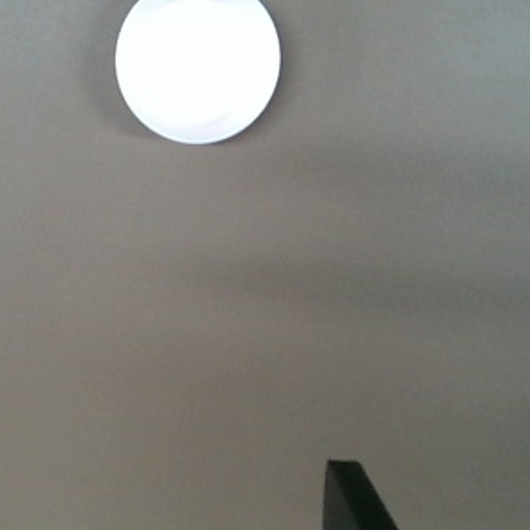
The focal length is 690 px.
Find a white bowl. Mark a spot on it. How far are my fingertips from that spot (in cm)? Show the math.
Where the fingertips would meet: pixel (122, 499), depth ≈ 16.4 cm
White bowl: pixel (196, 59), depth ≈ 53.1 cm
Forward = object depth - fingertip depth = 53.1 - 16.4 = 36.7 cm
Right of the fingertips ≈ 3.4 cm
Down from the fingertips ≈ -20.0 cm
Total distance = sqrt(forward^2 + right^2 + down^2) = sqrt(36.7^2 + 3.4^2 + (-20.0)^2) = 41.9 cm
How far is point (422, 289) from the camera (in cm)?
57.7
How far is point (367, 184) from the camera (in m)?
0.557
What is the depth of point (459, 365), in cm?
59.2
